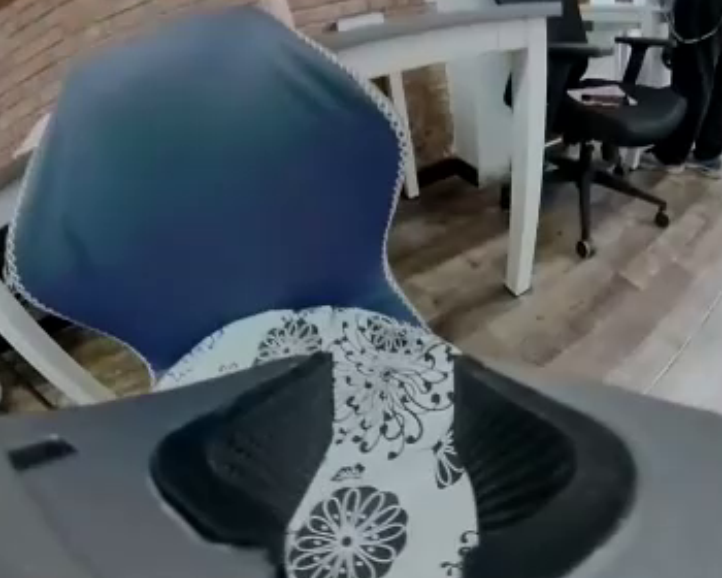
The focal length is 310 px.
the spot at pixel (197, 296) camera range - 14.9 in.
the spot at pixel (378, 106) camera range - 11.0 in.
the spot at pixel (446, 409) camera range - 11.4 in.
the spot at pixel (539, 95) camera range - 18.5 in.
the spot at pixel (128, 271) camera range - 13.4 in.
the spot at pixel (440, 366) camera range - 12.3 in.
